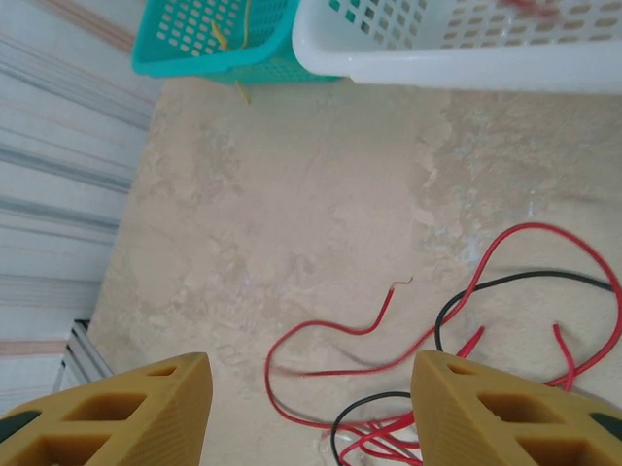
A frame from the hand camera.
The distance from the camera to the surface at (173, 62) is 34.9cm.
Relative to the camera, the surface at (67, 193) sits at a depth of 60.9cm.
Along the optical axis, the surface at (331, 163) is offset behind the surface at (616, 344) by 14.8cm.
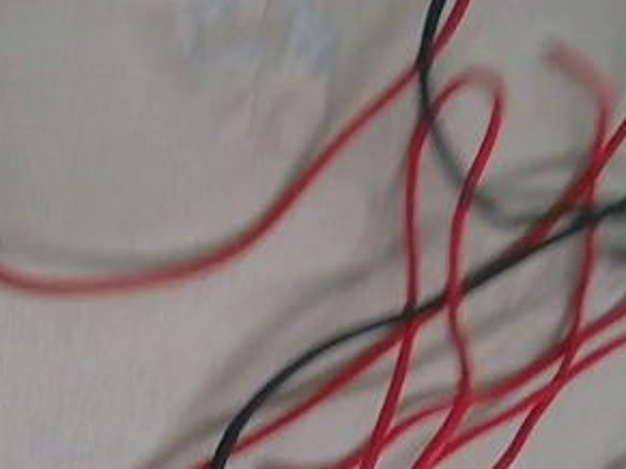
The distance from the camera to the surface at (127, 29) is 19.3cm.
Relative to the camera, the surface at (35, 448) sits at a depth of 17.8cm.
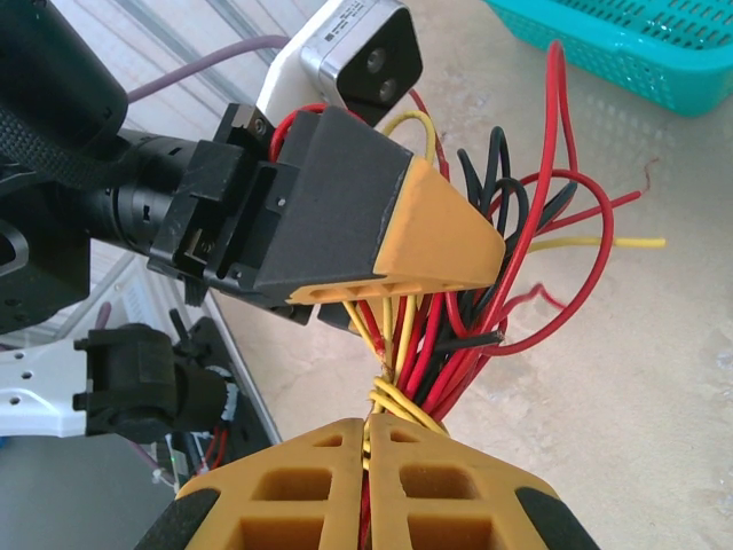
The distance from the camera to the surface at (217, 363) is 48.5cm.
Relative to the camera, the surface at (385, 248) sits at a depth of 11.7cm.
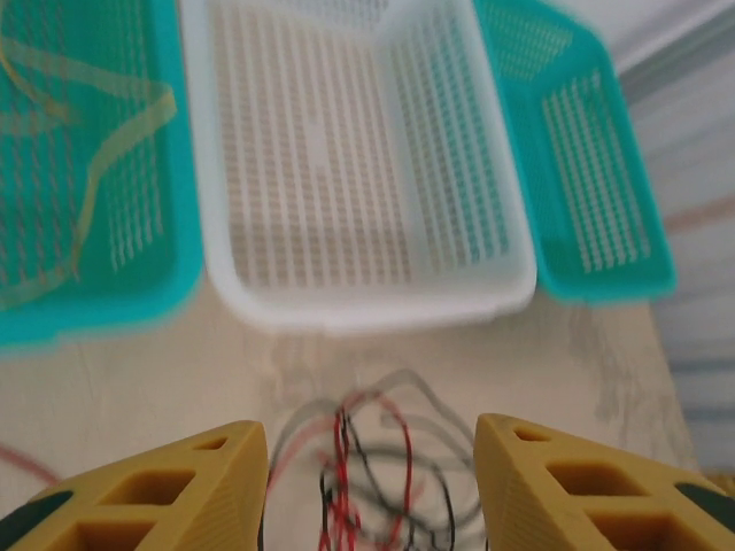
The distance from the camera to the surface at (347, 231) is 39.5cm.
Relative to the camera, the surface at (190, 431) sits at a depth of 29.2cm.
